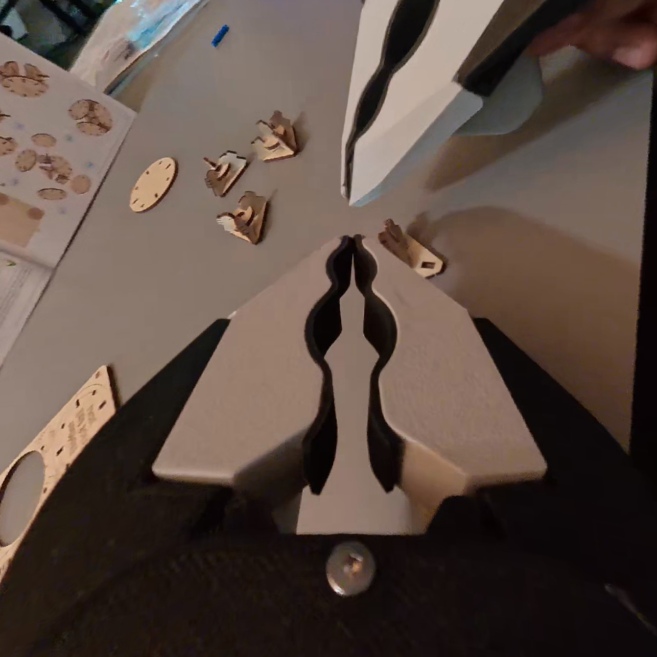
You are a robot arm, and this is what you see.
| farther from camera (pixel <104, 253> vs pixel <349, 193>) | pixel <104, 253> |
| pixel <498, 355> depth estimate (cm) | 8.6 |
| pixel <208, 445> z-depth (cm) | 7.3 |
| less depth (pixel <626, 136> vs pixel <359, 650>) | pixel <359, 650> |
